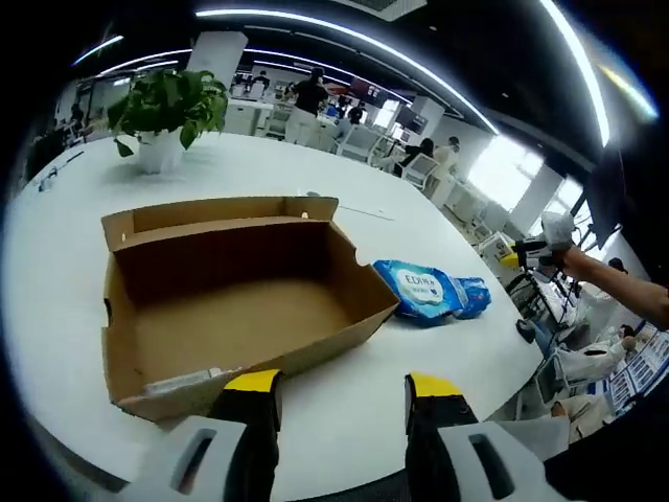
Check whether the distance from the camera to the white table at (345,220) is below 1000 mm.
Answer: yes
Looking at this photo, what's the depth of the point at (407,276) in millimeters? Digits only.
Answer: 385
how much further back is the point at (237,98) compared to the blue wipes pack at (423,293)
Measure in millimeters. Digits only.
Answer: 2966
When you look at this photo, can you tell me which of the two, the brown shoe box at (240,303) or the point at (516,179), is positioned farther away from the camera that took it?
Answer: point at (516,179)
